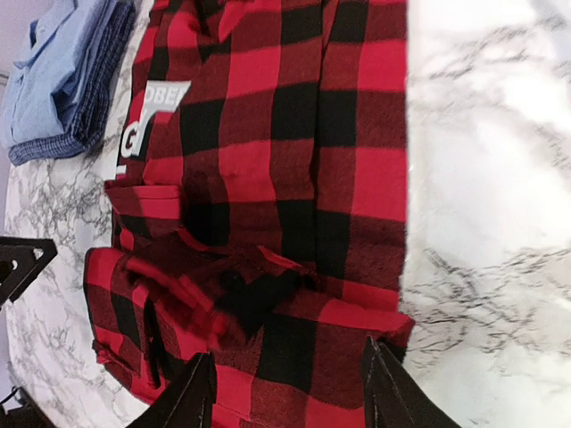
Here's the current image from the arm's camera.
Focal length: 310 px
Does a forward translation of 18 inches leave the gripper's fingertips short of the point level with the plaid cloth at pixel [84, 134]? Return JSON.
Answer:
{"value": false}
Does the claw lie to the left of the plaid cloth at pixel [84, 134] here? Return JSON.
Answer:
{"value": false}
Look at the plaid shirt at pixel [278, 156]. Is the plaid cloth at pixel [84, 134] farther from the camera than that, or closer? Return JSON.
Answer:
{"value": "farther"}
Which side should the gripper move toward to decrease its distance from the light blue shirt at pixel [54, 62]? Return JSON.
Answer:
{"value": "left"}
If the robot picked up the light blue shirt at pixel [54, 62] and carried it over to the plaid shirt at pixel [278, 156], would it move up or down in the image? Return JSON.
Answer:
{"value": "down"}
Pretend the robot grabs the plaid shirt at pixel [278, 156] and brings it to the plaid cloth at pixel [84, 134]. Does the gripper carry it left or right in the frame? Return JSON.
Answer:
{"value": "left"}
